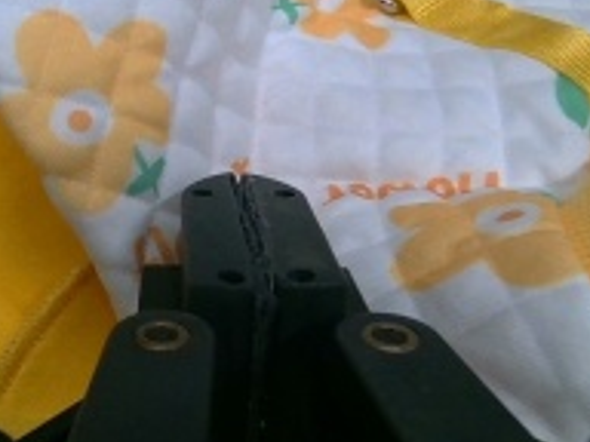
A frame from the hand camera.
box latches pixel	Not visible.
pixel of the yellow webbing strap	(511, 41)
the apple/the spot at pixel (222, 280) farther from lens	Not found.
